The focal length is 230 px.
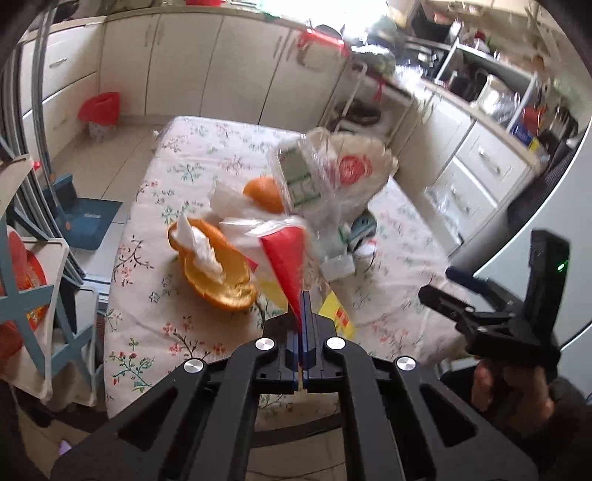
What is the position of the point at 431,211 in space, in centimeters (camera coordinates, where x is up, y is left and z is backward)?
(13.0, -60.7, -87.9)

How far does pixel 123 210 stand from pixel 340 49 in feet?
3.988

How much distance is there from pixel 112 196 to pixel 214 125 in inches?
25.10

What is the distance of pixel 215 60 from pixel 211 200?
1145mm

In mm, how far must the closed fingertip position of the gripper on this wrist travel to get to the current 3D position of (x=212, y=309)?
89

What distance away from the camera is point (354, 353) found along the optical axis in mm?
72

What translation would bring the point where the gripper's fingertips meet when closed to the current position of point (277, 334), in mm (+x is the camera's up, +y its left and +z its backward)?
(-3, 7, 42)

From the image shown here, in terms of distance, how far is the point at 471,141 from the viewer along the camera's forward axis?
0.687 metres

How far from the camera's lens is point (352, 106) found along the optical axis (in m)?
1.064

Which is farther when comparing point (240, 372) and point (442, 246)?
point (442, 246)

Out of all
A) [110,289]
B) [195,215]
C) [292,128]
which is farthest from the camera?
[292,128]

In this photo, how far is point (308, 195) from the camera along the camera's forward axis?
22.8cm

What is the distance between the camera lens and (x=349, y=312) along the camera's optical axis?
0.227 metres

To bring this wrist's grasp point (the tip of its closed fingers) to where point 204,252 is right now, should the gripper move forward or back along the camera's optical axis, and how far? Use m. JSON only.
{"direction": "forward", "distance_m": 0.047}

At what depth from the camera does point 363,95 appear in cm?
101.2

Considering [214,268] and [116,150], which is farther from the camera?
[116,150]

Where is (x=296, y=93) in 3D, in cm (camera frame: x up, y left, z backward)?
(84.3, -1.2, -110.9)

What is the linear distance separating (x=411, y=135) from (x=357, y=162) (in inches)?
41.26

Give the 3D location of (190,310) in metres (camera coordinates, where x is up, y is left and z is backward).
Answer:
(-0.058, 0.087, -0.172)

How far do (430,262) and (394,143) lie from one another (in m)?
1.084

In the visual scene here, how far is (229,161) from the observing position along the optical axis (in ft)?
1.092

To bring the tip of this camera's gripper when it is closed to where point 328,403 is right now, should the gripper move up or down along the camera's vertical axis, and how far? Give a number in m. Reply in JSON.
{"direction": "down", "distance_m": 0.104}

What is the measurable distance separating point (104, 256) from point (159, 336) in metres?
0.625

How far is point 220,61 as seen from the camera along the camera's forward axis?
88.5cm

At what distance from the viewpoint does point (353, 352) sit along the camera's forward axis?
7.3cm

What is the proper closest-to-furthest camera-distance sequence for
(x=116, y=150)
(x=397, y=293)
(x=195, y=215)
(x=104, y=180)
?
1. (x=195, y=215)
2. (x=397, y=293)
3. (x=104, y=180)
4. (x=116, y=150)

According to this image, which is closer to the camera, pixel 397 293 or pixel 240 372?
pixel 240 372
